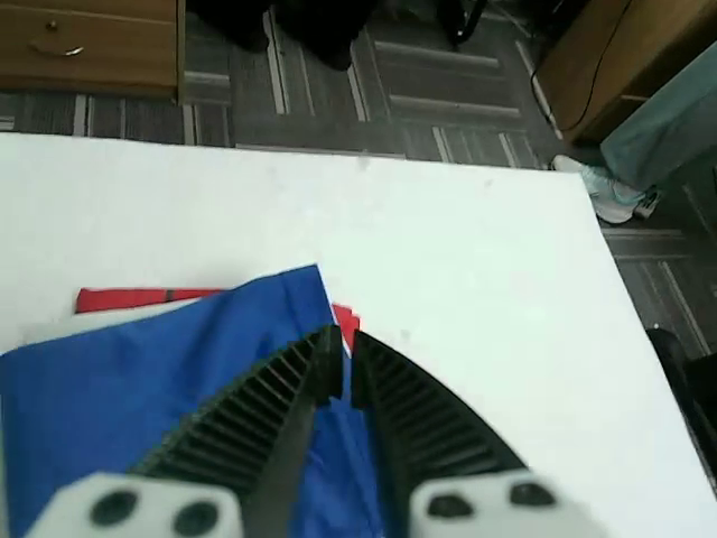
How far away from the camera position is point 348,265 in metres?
0.359

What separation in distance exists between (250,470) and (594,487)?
0.326 meters

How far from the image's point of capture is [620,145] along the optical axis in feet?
4.503

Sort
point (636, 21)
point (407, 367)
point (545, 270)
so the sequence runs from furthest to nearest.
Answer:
point (636, 21) > point (545, 270) > point (407, 367)

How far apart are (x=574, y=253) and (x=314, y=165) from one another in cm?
22.8

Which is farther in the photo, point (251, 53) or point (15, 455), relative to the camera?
point (251, 53)

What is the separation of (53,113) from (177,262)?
3.298 ft

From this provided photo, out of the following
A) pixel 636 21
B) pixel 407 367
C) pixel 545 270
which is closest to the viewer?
pixel 407 367

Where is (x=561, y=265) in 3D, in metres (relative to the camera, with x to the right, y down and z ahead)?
(0.158, -0.004, 0.418)

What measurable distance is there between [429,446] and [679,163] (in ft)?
4.780

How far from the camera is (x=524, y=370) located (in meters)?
0.363

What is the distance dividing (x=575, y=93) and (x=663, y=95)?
0.916ft

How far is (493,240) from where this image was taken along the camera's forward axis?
1.338ft

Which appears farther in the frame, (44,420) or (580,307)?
(580,307)

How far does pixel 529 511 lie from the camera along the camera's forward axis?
2.86 inches

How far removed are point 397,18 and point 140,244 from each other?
4.780 ft

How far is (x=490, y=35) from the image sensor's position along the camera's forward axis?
5.415ft

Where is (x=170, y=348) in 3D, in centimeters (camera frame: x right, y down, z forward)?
(-9.8, 3.8, 24.8)

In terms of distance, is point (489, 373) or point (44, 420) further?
point (489, 373)

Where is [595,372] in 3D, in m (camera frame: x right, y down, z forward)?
(0.168, 0.077, 0.381)

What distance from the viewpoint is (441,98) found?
144.4 cm

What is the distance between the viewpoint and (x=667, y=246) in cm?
147.5

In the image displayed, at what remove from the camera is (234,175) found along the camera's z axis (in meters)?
0.364
